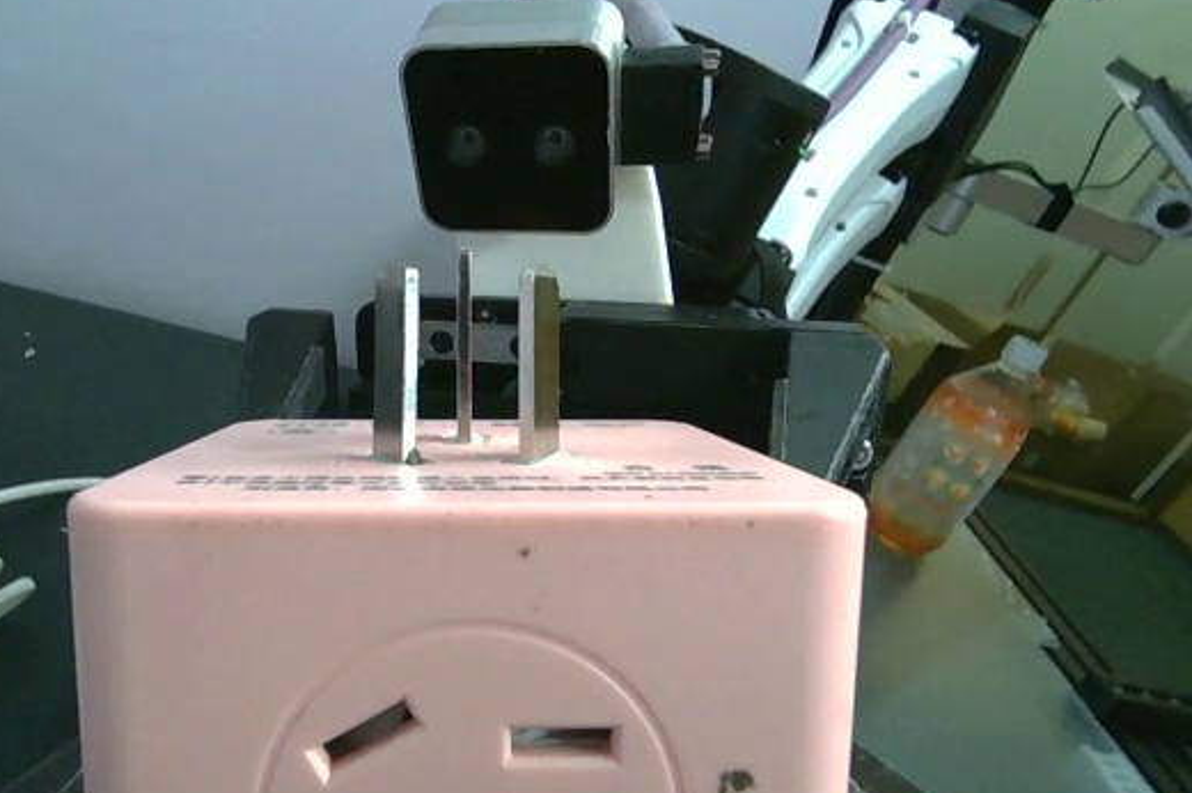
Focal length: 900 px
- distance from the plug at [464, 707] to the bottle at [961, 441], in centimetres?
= 77.8
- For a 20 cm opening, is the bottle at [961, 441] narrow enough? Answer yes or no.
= Yes
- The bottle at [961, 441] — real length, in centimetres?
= 20.4
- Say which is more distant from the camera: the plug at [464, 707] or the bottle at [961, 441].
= bottle
